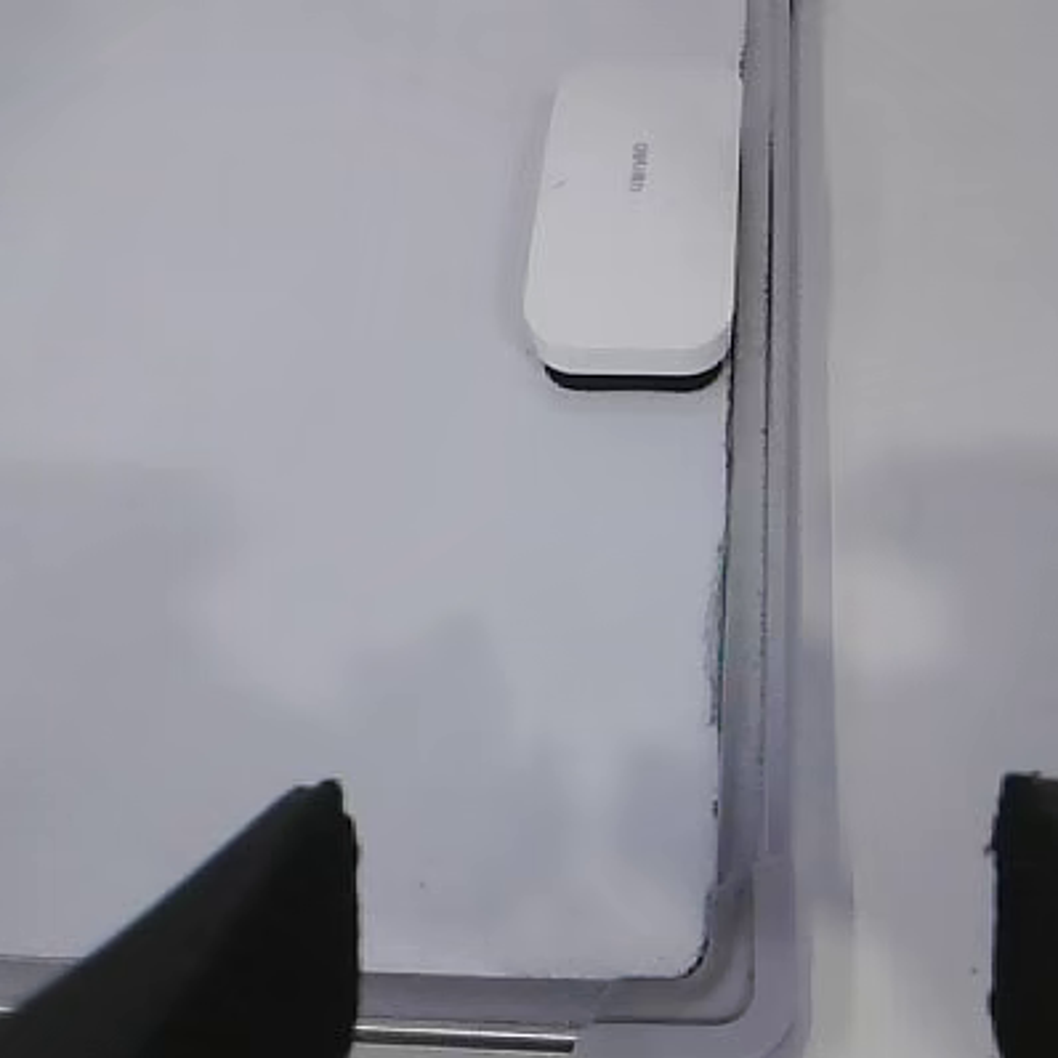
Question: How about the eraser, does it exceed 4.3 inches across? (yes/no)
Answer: no

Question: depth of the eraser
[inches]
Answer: 16.2

